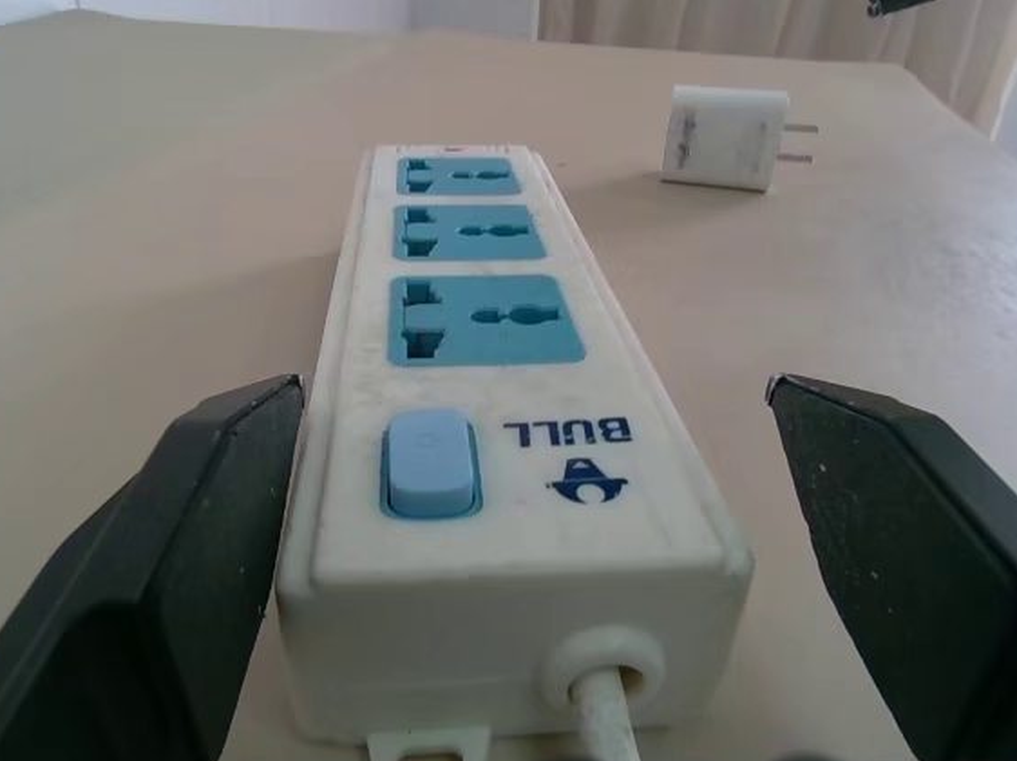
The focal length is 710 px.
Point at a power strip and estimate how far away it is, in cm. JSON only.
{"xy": [496, 432], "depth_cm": 10.4}
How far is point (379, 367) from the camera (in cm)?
12.0
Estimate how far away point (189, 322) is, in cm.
20.3
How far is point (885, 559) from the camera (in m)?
0.076
